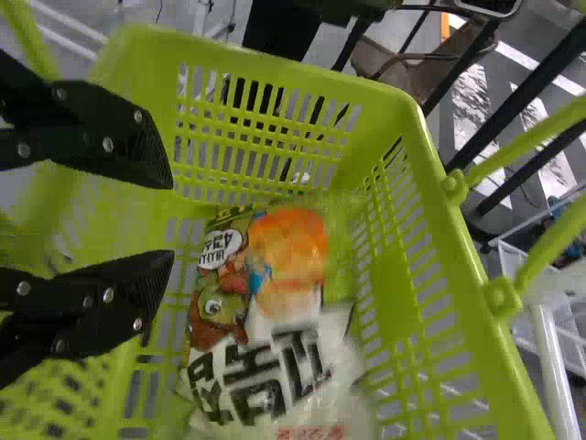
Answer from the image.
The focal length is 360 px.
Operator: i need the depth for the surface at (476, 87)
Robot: I'd say 313.6 cm.
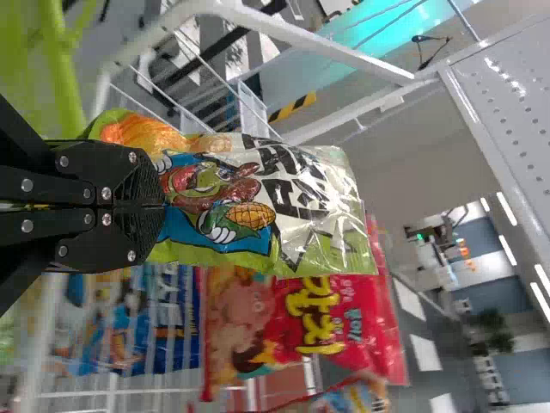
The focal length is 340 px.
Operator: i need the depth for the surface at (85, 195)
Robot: I'd say 12.2 cm.
